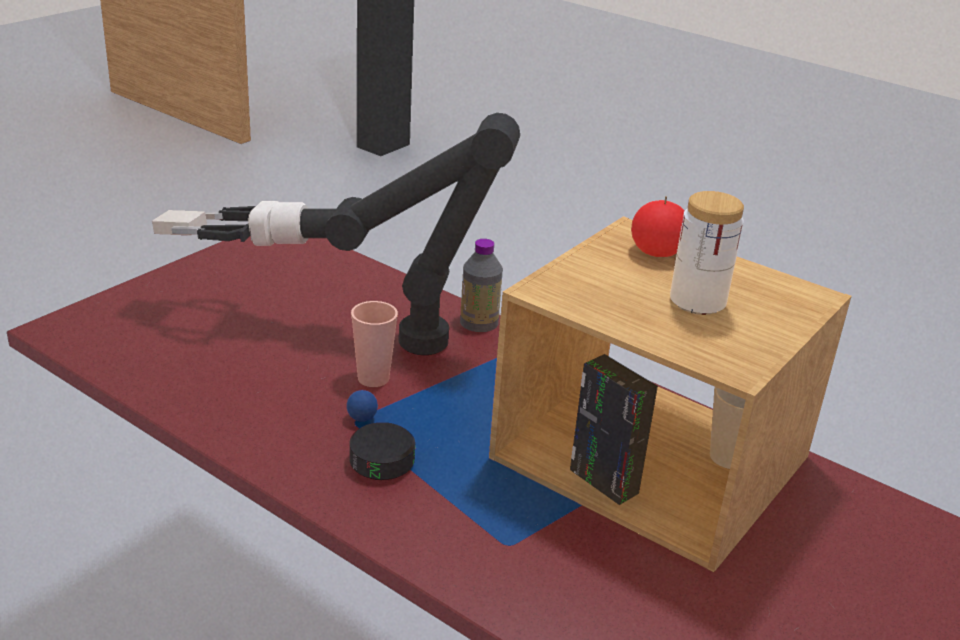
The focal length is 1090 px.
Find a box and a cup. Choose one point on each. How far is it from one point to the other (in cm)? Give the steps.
Box: at (612, 428), depth ≈ 132.7 cm
Cup: at (374, 341), depth ≈ 152.0 cm
Difference in the image plane ≈ 32.6 cm
Depth difference = 152.0 − 132.7 = 19.3 cm
Total distance = √(difference in the image plane² + depth difference²) = √(32.6² + 19.3²) = 37.9 cm
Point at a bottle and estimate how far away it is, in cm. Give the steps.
Position in the image: (481, 289)
Edges: (478, 331), (485, 239)
Span in the image = √((485 − 478)² + (331 − 239)²) = 92 px
Physical span ≈ 15.0 cm
Depth = focal length × physical span ÷ span in the image = 1090 × 15.0 ÷ 92 = 177.7 cm
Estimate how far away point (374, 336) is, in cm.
151.5
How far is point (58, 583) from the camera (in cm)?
224.7
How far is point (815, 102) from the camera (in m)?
5.193
